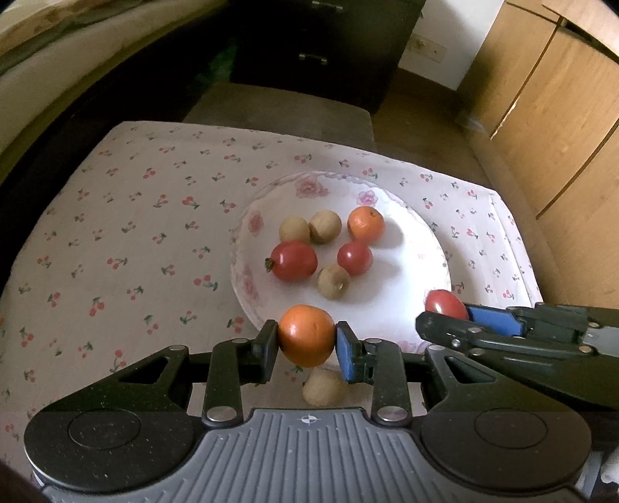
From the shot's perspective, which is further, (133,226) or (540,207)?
(540,207)

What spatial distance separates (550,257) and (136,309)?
93.8cm

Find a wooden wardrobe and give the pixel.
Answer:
(549,97)

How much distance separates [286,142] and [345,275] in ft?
0.640

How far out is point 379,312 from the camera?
0.231m

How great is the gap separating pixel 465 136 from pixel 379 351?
134.5cm

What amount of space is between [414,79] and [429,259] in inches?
50.09

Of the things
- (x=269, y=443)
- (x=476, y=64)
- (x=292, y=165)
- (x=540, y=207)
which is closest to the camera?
(x=269, y=443)

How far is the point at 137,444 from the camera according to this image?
44 millimetres

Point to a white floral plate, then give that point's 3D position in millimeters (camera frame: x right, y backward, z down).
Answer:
(406, 279), at (89, -251, 16)

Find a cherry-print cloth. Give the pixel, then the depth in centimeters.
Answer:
[128, 240], 21.8 centimeters

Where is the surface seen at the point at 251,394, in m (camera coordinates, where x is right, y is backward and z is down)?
(-0.040, -0.183, 0.092)

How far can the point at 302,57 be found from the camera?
77.9 cm

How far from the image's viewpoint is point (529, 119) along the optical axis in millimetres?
685

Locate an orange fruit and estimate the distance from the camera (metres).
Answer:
(306,335), 0.139 metres

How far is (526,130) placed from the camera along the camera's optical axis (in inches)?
27.74

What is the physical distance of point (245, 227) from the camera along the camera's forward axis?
8.66 inches

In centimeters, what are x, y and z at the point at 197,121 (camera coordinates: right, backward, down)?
(-15.2, -34.3, -19.1)

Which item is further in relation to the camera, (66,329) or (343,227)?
(343,227)

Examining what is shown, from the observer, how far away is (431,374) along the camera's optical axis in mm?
84

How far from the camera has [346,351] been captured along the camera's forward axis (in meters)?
0.115
